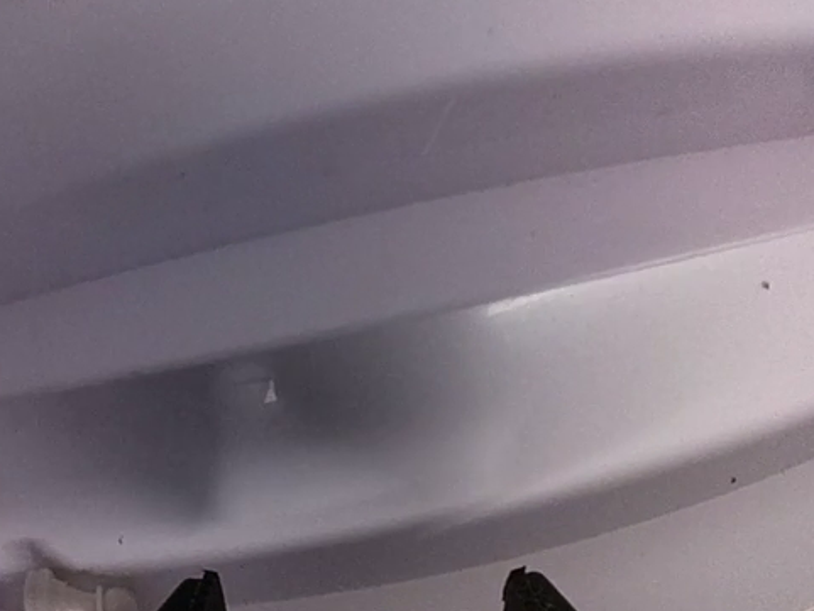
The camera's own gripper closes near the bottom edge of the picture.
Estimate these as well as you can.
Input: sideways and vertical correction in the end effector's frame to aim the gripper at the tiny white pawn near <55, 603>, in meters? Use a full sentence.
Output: The sideways and vertical offset from the gripper's axis to the tiny white pawn near <55, 603> is 0.071m to the left and 0.024m down.
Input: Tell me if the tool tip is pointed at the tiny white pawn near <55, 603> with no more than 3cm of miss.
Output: nope
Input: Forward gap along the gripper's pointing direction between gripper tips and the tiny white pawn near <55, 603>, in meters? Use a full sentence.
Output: The approach-axis offset between the TCP and the tiny white pawn near <55, 603> is 0.011m.
